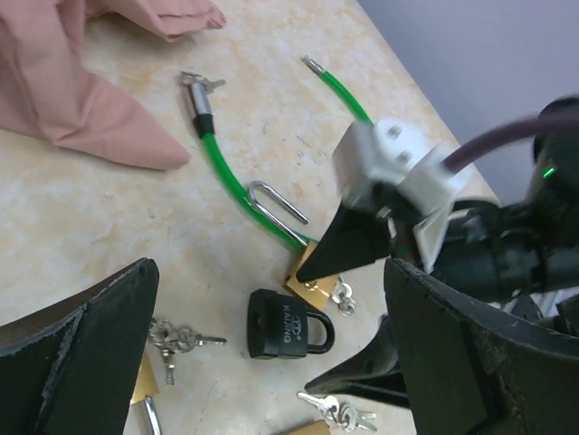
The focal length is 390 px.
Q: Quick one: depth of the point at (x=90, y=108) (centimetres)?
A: Depth: 30.9 centimetres.
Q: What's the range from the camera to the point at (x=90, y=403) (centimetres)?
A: Depth: 9.2 centimetres.
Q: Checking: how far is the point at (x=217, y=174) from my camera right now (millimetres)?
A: Roughly 395 millimetres from the viewpoint.
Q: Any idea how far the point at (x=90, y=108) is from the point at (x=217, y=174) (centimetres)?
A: Estimated: 13.2 centimetres.
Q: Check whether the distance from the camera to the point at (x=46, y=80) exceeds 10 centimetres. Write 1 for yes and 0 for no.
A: 1
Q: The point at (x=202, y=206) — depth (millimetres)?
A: Around 370 millimetres.
